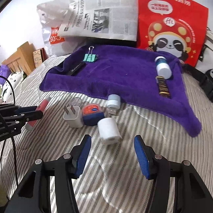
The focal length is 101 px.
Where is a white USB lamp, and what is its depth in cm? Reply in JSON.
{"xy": [113, 104], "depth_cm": 16.8}
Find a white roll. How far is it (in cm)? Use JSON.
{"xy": [109, 130], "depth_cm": 13.5}
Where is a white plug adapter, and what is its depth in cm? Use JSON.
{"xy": [73, 117], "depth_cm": 14.9}
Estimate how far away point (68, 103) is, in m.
0.202
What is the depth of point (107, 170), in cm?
12.5
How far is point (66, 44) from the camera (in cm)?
32.2
